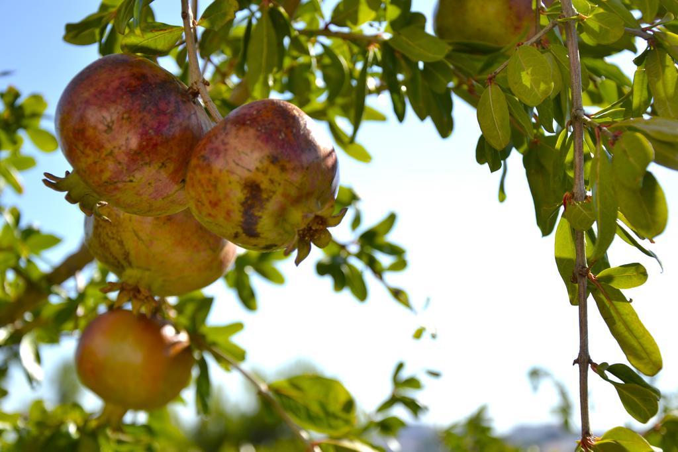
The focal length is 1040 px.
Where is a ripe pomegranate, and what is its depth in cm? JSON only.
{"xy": [265, 179], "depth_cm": 59.2}
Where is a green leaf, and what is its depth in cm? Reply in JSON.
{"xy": [603, 202], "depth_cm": 54.2}
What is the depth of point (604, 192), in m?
0.54
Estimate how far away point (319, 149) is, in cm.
61.0
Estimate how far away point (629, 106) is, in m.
0.65
